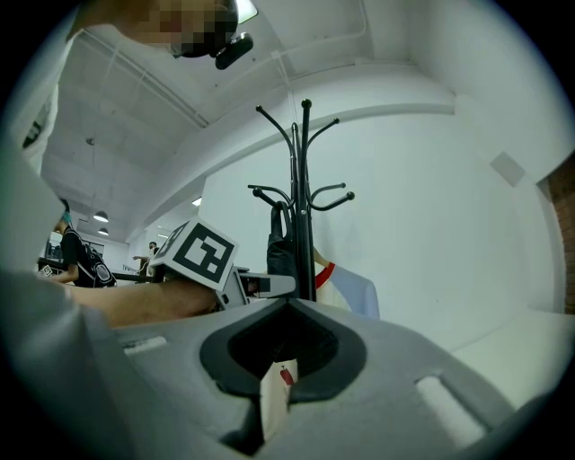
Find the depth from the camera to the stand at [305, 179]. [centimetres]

34.2

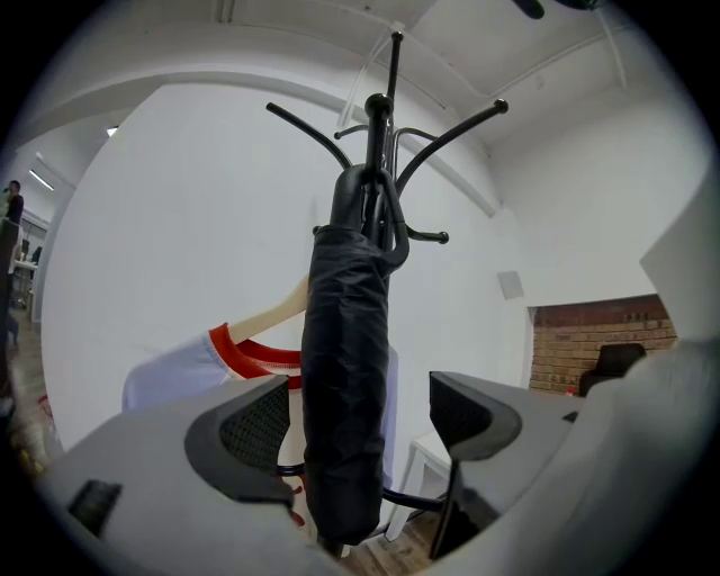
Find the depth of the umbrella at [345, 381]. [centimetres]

9.5

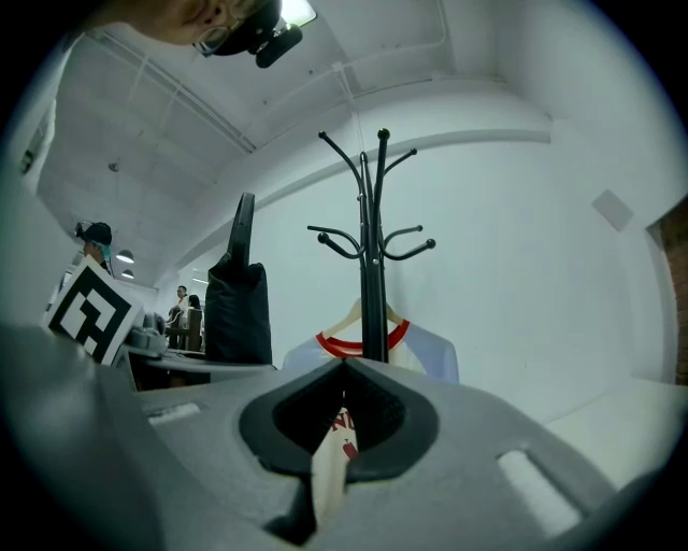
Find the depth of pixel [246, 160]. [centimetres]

196.1

